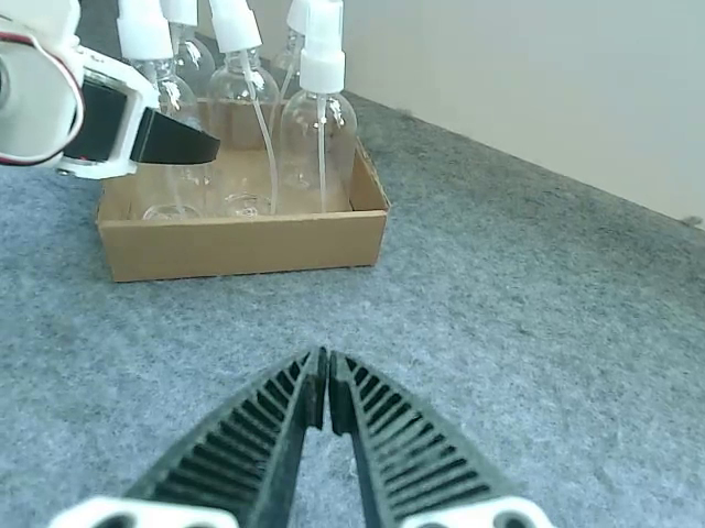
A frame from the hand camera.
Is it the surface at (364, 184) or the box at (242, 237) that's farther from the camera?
the surface at (364, 184)

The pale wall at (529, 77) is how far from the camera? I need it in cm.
42.1 cm

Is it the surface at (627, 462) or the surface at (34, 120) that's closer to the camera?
the surface at (34, 120)

